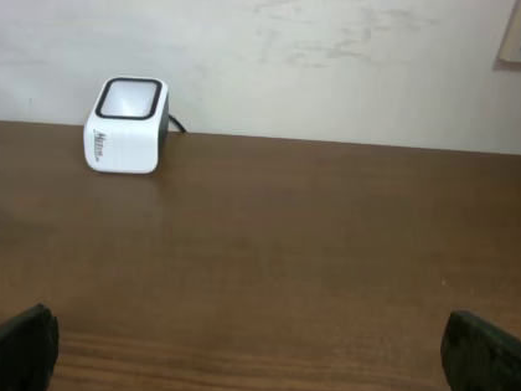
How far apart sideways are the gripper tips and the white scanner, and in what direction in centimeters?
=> For the white scanner: 14.7 cm to the left.
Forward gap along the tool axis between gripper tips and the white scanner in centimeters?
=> Something like 40.4 cm.
